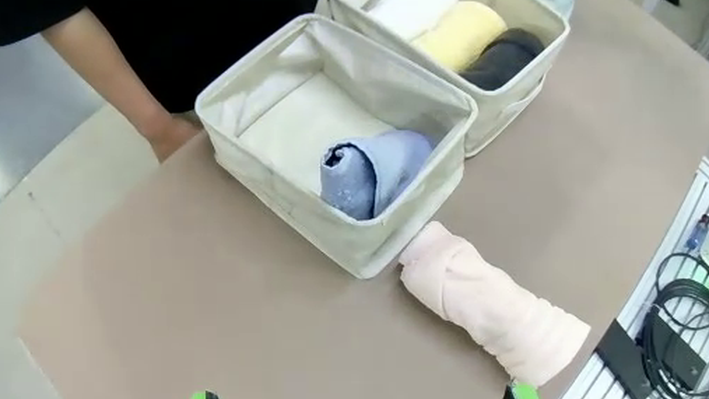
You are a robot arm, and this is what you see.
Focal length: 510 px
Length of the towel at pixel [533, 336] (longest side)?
Around 22.3 cm.

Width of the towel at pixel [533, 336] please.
Around 7.5 cm.

